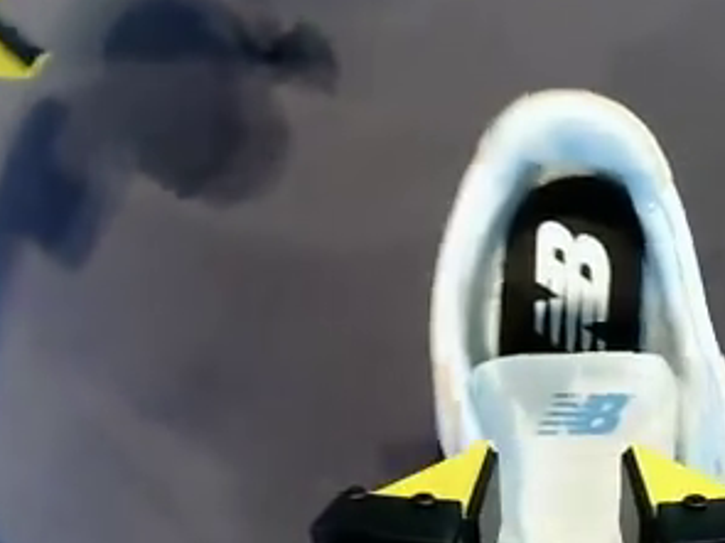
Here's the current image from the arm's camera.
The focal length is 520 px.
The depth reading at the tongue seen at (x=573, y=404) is 0.127 meters.
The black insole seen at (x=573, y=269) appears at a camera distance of 0.151 meters.
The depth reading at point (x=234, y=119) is 0.306 meters.
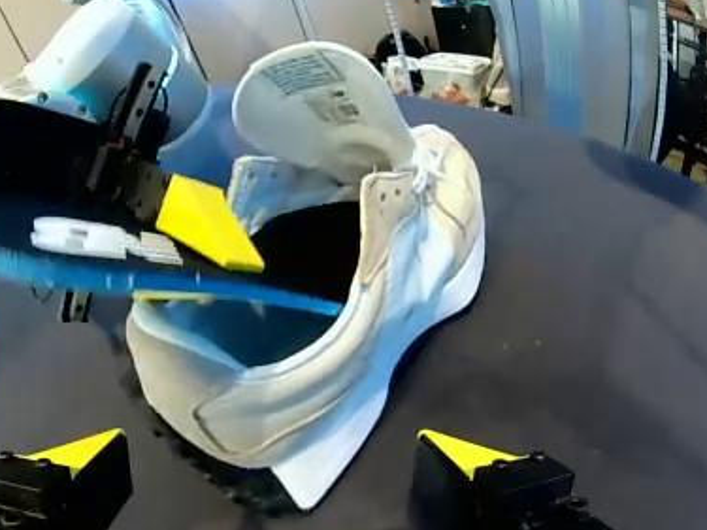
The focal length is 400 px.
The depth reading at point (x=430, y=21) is 2.479 meters.
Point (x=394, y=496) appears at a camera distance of 0.174 meters.
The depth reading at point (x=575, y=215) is 0.290 meters.
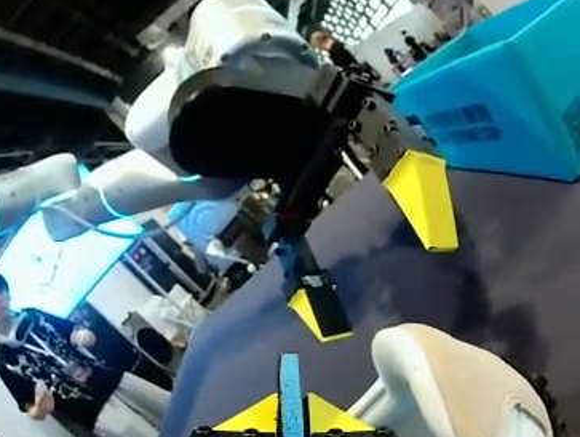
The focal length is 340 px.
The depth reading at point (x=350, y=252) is 0.503 meters.
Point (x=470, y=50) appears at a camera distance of 0.548 meters.
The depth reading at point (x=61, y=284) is 1.681 meters.
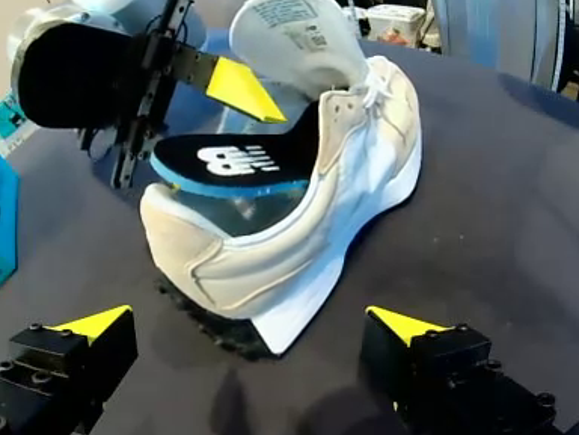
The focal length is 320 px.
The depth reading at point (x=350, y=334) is 0.195 meters.
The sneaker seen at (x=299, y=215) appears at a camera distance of 0.160 meters.
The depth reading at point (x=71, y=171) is 0.448 meters.
